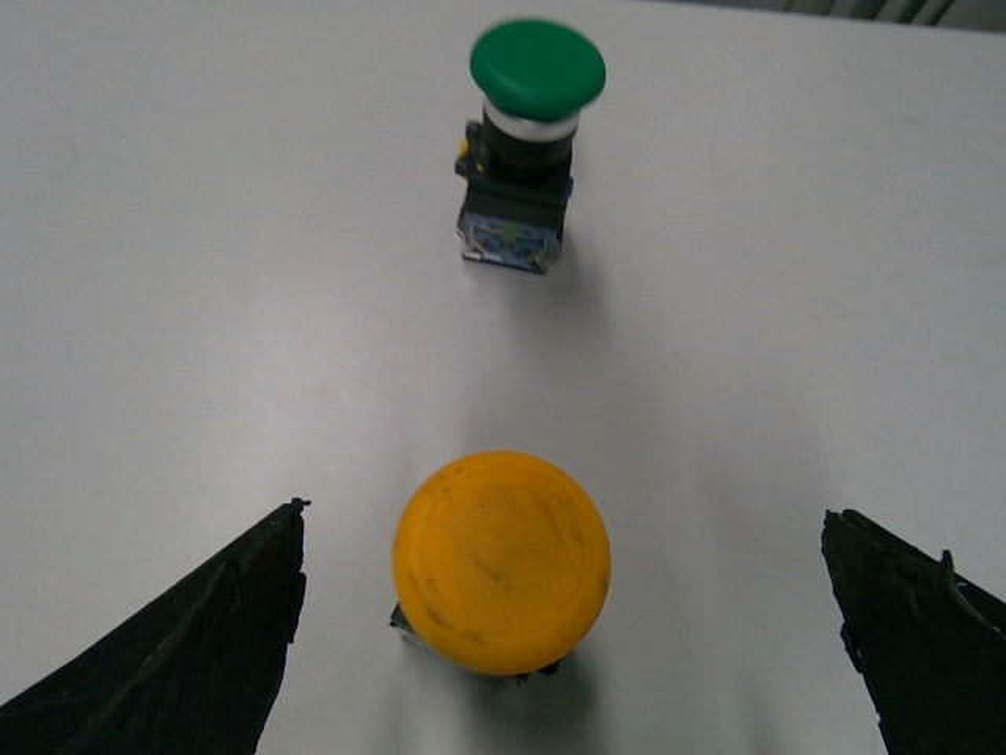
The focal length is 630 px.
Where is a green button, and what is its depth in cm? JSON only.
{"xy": [536, 69], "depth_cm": 17.1}
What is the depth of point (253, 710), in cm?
8.4
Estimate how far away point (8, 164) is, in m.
0.227
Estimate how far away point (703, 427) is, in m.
0.209
